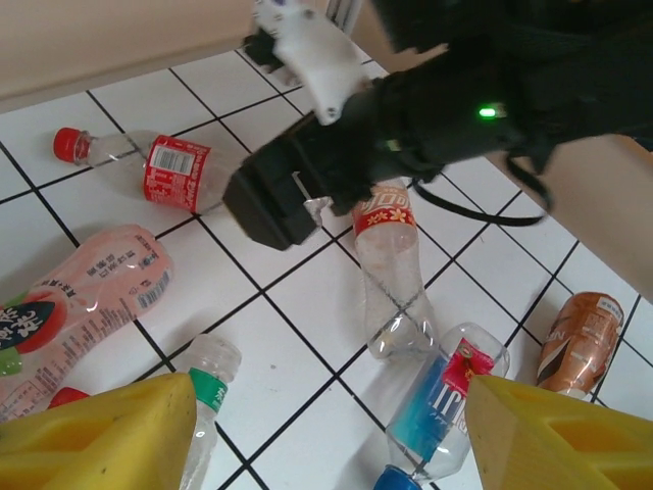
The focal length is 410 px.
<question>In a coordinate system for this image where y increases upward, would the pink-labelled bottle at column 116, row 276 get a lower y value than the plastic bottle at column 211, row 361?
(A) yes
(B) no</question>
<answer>(B) no</answer>
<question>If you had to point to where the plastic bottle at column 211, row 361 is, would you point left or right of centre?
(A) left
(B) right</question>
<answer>(A) left</answer>
